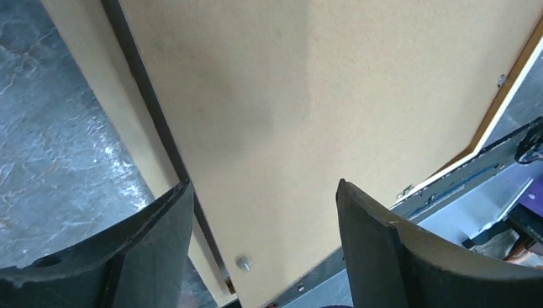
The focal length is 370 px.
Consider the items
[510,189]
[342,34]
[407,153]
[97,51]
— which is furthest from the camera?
[510,189]

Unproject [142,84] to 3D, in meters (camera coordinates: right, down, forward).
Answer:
(-0.051, -0.028, 0.144)

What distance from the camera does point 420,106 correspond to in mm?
289

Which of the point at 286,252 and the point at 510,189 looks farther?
the point at 510,189

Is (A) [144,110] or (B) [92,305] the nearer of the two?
(B) [92,305]

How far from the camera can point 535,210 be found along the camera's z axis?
955 millimetres

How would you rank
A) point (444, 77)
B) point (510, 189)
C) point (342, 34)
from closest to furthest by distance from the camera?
1. point (342, 34)
2. point (444, 77)
3. point (510, 189)

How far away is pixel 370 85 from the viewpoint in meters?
0.23

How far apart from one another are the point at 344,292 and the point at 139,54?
0.60 metres

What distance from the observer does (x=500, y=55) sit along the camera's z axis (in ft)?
0.99

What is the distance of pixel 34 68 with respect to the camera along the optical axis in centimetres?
13.0

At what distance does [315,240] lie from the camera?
1.247 feet

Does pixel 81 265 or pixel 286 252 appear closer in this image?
pixel 81 265

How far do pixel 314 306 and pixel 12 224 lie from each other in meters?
0.50

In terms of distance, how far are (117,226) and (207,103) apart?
0.09 m

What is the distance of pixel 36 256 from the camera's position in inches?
7.83

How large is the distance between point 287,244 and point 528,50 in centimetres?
27.6

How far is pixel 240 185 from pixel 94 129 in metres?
0.10

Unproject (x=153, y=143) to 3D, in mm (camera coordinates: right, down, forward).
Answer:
(-54, -5, 166)

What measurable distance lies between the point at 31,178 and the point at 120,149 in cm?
4.0

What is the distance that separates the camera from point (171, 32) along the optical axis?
0.14m

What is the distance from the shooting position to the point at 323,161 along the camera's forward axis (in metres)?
0.27

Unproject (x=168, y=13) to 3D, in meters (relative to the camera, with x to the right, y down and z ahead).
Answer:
(-0.037, -0.051, 0.129)
